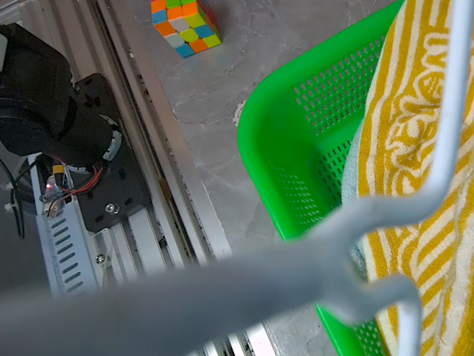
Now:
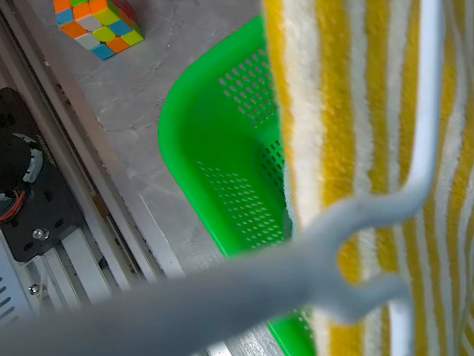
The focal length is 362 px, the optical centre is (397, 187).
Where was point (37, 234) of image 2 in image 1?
[109, 208]
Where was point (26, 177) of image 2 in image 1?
[105, 155]
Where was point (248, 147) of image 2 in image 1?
[307, 152]
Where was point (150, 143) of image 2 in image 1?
[217, 138]
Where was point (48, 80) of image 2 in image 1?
[132, 70]
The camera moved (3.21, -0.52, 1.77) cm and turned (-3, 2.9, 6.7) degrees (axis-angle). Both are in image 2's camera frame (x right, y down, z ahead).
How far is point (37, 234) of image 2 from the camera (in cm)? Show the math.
Same point in image 1: (109, 208)
Lens distortion: small
Without the rotation = (109, 208) rotated by (3, -2.9, -6.7) degrees = (83, 225)
Disparity in x = 83 − 37 = 46 px
Pixels from centre = 83 − 397 = -314 px
Depth = (focal length × move right − pixels from centre × move ahead) ÷ disparity = (362 × 3.21 − (-314) × 1.77) ÷ 46 = (1162.02 − (-555.78)) ÷ 46 = 1717.8 ÷ 46 = 37.3 cm
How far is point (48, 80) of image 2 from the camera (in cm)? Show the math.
Same point in image 1: (132, 70)
Lens distortion: small, but non-square pixels can throw off triangulation
Estimated depth ≈ 45.1 cm
